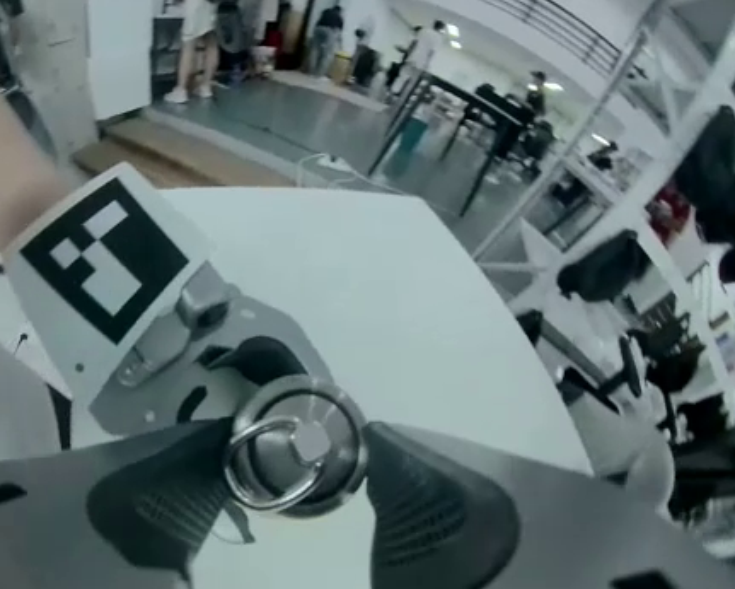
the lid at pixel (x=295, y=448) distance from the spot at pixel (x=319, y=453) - 8 millimetres
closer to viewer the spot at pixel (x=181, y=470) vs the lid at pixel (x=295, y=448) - The spot at pixel (x=181, y=470)
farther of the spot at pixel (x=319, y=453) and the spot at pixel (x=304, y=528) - The spot at pixel (x=304, y=528)
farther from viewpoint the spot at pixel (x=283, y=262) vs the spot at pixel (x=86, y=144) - The spot at pixel (x=86, y=144)
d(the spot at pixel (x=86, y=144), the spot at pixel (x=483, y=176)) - 2808 millimetres
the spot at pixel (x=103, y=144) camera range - 1082 millimetres
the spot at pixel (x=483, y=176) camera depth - 1593 millimetres
